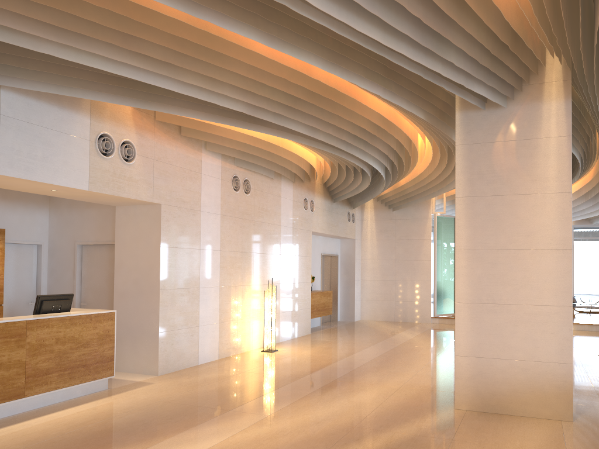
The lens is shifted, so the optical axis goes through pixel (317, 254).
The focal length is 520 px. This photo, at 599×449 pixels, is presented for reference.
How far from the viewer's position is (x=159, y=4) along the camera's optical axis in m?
4.64

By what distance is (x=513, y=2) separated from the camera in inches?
192

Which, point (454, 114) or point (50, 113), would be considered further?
point (454, 114)

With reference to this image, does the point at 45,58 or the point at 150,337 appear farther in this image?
the point at 150,337

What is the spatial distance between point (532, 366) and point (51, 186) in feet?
19.8

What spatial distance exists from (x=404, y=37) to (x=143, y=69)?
2613mm

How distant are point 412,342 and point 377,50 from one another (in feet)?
27.3

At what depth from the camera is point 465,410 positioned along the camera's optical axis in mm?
6035

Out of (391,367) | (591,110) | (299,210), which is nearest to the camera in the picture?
(591,110)

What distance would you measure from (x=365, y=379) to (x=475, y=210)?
121 inches

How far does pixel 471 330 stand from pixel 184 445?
339 centimetres

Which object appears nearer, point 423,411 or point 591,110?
point 423,411

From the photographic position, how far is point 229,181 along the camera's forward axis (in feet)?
31.6

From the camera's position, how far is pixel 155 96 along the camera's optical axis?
242 inches

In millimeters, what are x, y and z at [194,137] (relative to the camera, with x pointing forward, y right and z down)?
(8457, -2005, -1905)

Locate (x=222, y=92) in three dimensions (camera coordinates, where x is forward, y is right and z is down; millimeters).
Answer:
(5808, -1062, -1812)

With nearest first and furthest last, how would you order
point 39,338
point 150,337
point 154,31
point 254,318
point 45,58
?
point 154,31, point 45,58, point 39,338, point 150,337, point 254,318

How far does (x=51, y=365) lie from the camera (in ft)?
19.9

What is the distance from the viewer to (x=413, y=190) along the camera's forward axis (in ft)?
45.3

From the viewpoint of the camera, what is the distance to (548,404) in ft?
18.8

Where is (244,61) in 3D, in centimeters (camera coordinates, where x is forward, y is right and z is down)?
(553, -78, -206)

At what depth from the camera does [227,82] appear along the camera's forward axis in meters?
5.69

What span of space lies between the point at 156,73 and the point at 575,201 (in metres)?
15.1
